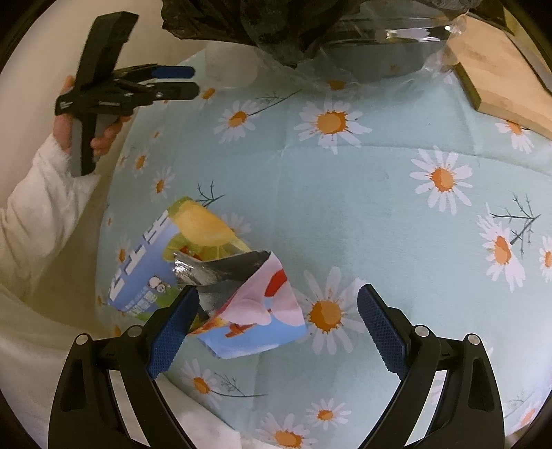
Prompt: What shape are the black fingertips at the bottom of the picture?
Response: They are long and narrow, tapering to rounded tips.

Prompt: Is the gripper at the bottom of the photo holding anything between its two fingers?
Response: No, its two fingers are open with nothing held between them.

Prompt: Along the viewing direction, how far away is the spot @ x=362, y=214? Tell me briefly.
Response: The spot @ x=362, y=214 sits about 141 millimetres away.

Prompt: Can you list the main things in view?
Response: Crumpled wrappers, floral tablecloth, black plastic, wooden board, black gripper fingers, a hand-held gripper, white sleeve

Prompt: camera to pixel x=342, y=149 distance pls
Tell me briefly.
Response: That's 155 millimetres.

